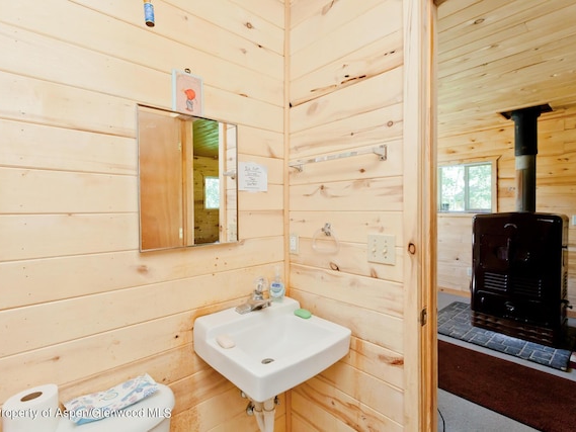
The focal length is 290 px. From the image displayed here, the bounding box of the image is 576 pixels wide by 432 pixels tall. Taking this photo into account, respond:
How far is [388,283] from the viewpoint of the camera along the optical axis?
1174 millimetres

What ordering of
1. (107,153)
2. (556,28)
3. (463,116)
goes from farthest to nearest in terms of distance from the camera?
(463,116)
(556,28)
(107,153)

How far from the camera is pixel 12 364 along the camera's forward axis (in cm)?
83

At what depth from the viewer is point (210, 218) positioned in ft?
4.23

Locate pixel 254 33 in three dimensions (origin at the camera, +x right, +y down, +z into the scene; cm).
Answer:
(-16, -88, 141)

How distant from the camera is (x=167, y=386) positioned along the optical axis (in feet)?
3.57

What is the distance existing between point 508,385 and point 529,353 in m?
0.70

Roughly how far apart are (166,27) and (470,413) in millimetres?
2842

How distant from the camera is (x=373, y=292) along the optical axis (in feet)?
4.01

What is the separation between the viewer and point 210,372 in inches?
49.8

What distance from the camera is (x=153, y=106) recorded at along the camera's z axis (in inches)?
43.1

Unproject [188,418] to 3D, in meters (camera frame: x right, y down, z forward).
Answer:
(-0.42, 0.84, 1.20)

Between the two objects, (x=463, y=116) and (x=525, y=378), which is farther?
(x=463, y=116)

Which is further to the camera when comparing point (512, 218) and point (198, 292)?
point (512, 218)

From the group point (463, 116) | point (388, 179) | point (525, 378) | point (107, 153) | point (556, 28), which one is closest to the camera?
point (107, 153)

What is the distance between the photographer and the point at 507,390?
2.26 metres

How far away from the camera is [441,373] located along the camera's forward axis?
2.50 meters

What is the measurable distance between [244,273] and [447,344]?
2614 millimetres

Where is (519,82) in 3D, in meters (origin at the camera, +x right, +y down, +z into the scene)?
(2.08, -1.20, 2.71)

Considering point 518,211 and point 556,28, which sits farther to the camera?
point 518,211

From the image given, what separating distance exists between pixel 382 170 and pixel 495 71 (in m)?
2.13

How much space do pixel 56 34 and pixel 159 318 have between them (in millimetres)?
1019

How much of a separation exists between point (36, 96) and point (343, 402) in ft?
5.38
